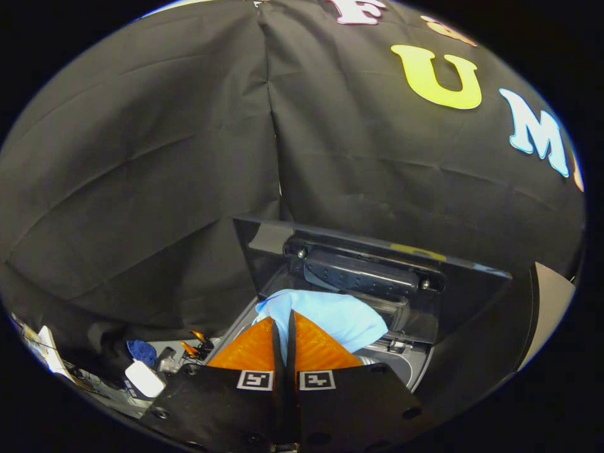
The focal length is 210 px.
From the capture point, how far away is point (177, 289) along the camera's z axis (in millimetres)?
661

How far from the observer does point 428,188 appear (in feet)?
1.965

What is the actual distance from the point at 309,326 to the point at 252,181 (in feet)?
2.218

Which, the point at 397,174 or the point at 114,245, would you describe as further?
the point at 397,174

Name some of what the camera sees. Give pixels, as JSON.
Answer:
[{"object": "washing machine", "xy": [402, 368]}, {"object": "lid", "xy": [365, 277]}, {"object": "light blue garment", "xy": [343, 314]}]

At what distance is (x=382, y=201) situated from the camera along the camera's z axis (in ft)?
2.249

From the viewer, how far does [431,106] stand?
1.463ft

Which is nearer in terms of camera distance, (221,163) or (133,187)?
(133,187)

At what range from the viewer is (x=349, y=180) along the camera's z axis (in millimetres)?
700

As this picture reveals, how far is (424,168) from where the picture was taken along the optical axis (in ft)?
1.886

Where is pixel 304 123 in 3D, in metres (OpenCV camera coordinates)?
(0.016, -0.422, 0.646)

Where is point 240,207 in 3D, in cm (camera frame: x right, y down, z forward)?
(-22.1, -7.9, 72.0)

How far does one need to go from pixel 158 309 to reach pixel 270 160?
0.822m

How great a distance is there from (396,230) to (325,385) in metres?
0.737

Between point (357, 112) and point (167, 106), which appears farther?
point (357, 112)

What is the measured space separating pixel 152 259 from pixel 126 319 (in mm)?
373

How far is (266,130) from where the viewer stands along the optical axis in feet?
2.219

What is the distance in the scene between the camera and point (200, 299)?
748 mm
